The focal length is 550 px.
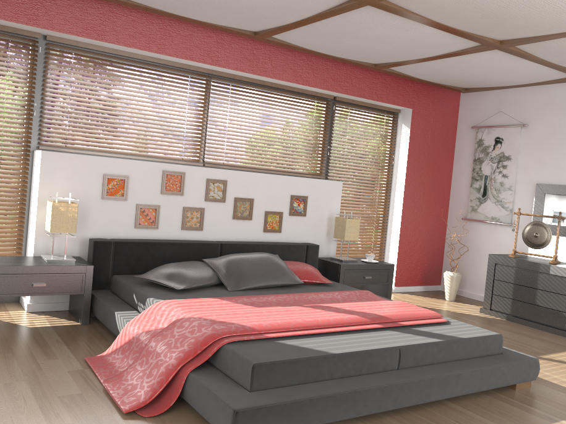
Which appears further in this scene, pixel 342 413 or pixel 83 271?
pixel 83 271

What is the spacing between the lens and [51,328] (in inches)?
146

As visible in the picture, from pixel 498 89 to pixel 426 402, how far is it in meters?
4.44

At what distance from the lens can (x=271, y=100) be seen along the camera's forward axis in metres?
5.39

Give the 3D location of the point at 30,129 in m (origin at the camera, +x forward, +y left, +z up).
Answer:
(4.18, 1.95, 0.64)

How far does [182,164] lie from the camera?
4953 millimetres

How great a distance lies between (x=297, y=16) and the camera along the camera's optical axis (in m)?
4.03

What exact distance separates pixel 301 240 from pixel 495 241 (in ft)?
7.64

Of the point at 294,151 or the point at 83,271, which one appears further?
the point at 294,151

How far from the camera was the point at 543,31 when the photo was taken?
386 cm

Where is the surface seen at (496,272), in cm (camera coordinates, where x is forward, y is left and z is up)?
(553, -213, -61)

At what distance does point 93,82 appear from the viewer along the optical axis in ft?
14.7

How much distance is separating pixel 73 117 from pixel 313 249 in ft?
7.98

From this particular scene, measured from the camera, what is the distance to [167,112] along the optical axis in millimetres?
4811

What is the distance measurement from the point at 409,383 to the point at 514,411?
70 cm

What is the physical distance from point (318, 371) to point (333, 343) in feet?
0.87

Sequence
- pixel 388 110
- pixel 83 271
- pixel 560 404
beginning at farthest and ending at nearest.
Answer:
1. pixel 388 110
2. pixel 83 271
3. pixel 560 404

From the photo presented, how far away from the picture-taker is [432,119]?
6433 mm

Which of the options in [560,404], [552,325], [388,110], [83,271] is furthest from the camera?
[388,110]

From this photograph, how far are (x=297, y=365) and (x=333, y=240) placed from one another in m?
2.95

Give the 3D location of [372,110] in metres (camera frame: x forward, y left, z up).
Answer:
(6.13, -0.99, 1.14)

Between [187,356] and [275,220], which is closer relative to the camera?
[187,356]

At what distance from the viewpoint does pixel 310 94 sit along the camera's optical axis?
568 cm
